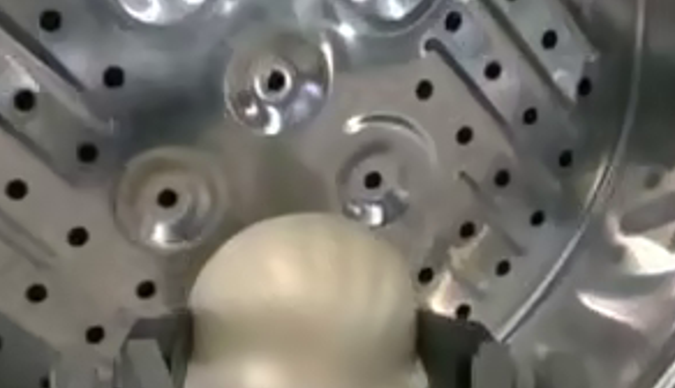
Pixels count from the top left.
Is the steamer floor at (239, 24) more than 600 mm from where the picture was taken? Answer yes or no. No.
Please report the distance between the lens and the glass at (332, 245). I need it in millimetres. Not visible.
